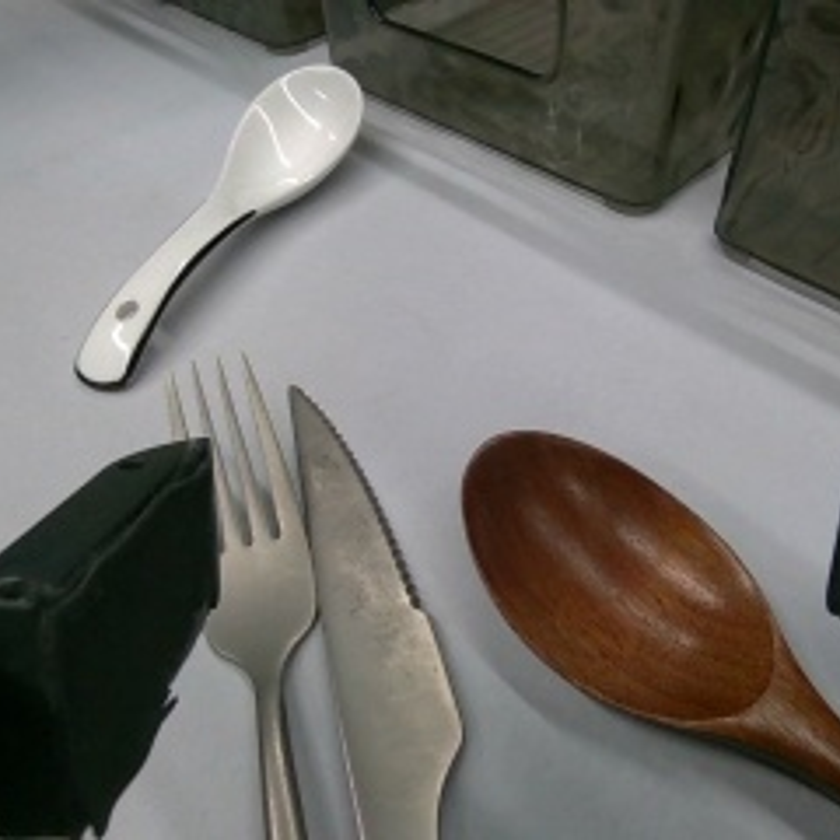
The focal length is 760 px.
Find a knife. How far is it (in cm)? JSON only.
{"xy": [365, 614], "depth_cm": 14.6}
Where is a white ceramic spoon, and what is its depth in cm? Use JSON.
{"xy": [232, 187], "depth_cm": 23.1}
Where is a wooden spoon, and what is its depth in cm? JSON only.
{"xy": [617, 568], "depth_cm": 13.8}
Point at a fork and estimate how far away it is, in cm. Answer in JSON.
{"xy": [264, 568], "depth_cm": 15.4}
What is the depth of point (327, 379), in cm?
19.1
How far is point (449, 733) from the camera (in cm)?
13.1
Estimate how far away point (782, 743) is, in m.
0.121
